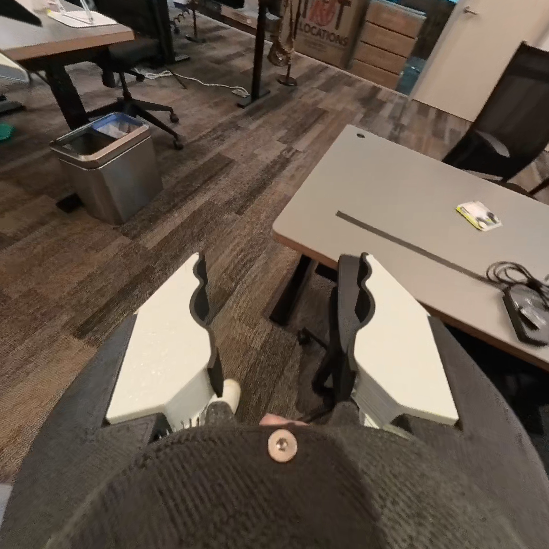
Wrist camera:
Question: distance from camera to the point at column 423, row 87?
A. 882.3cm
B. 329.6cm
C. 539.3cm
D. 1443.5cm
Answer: B

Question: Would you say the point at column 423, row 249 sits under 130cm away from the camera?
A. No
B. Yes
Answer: B

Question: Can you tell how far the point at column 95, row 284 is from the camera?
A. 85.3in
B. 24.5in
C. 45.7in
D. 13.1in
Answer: C

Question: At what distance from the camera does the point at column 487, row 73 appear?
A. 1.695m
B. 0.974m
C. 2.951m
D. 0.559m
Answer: C

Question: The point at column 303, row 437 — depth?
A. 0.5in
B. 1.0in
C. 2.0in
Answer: C

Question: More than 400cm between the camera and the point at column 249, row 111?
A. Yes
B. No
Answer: B

